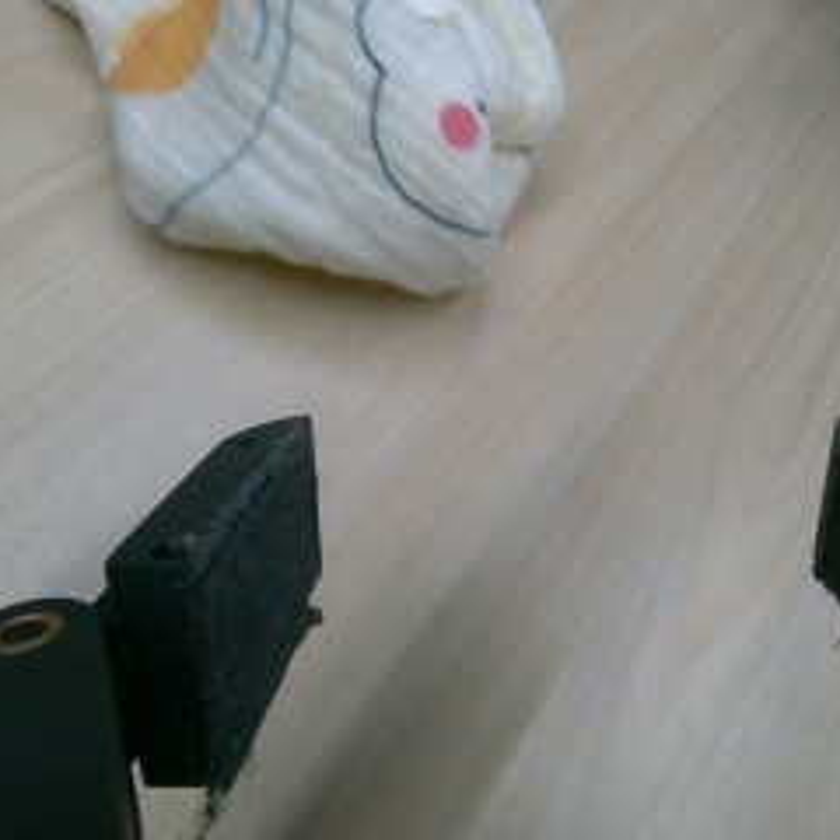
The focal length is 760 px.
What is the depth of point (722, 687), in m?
0.150
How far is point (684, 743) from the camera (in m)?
0.142
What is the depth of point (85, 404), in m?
0.138
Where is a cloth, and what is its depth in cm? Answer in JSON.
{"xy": [330, 124], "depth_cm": 13.9}
